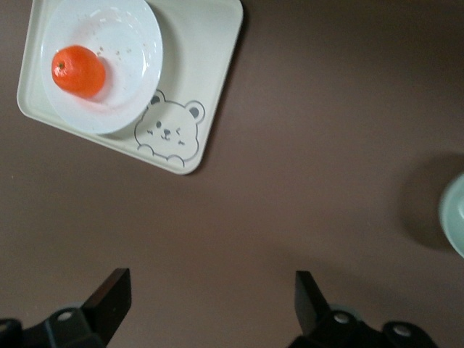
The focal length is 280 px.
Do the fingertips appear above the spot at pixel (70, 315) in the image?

yes

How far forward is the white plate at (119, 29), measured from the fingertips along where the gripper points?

around 31.6 centimeters

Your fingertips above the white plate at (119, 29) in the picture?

no

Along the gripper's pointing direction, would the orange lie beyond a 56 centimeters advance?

no

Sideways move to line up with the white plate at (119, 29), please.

left by 16.9 centimeters

